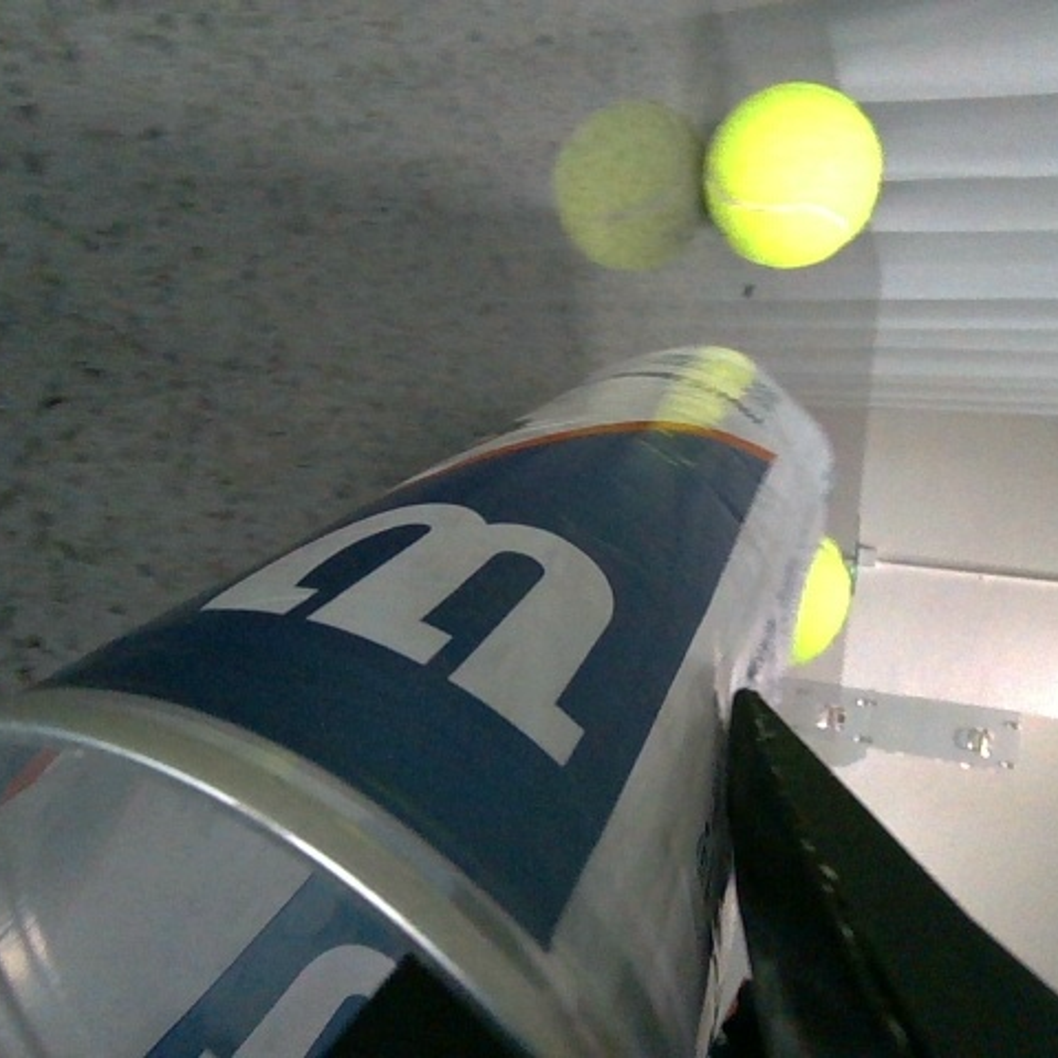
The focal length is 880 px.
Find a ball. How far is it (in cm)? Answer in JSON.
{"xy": [794, 166], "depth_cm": 31.6}
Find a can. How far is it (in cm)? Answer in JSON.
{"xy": [430, 739], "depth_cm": 6.7}
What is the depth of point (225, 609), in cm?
7.6
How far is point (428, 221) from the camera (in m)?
0.177
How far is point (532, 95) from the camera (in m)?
0.215
